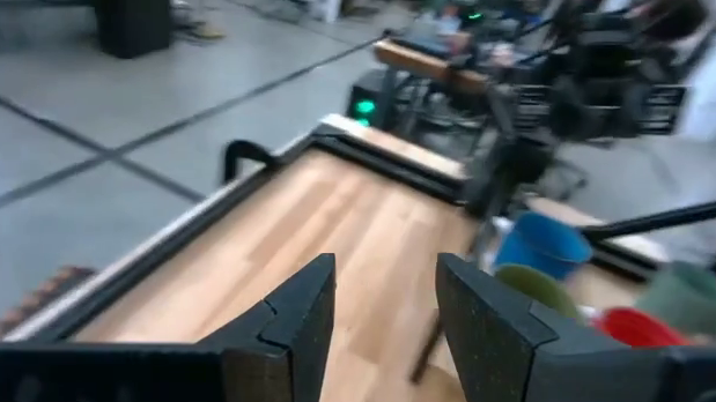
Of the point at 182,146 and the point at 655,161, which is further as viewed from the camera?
the point at 655,161

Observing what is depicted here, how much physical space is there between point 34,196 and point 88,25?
2423 millimetres

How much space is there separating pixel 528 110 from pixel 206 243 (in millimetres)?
445

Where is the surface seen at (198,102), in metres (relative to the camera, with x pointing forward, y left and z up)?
(2.670, 1.141, 0.707)

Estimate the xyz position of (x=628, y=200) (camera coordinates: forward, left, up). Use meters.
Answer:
(2.781, -2.022, 0.004)

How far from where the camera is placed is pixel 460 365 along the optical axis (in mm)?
87

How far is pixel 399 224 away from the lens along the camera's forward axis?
620mm

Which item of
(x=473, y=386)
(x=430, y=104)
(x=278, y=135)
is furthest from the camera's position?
(x=430, y=104)

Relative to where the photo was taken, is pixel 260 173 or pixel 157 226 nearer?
pixel 260 173

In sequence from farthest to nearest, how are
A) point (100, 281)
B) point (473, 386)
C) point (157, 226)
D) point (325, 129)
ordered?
1. point (157, 226)
2. point (325, 129)
3. point (100, 281)
4. point (473, 386)

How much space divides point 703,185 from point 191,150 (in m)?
4.337

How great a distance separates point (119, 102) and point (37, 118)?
461mm

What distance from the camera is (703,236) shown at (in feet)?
8.223

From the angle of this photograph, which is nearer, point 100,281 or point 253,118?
point 100,281

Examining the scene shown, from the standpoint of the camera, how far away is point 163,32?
3203mm

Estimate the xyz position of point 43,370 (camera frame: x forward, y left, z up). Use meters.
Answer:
(0.034, 0.029, -0.016)

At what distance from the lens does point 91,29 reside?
10.518ft

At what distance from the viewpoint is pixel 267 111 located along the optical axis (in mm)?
2804

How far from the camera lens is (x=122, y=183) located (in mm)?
1810

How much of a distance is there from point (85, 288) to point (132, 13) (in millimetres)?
3193

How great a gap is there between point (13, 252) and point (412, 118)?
216.7 cm

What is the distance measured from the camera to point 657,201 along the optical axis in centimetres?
288.3

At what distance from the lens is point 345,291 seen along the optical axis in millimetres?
478
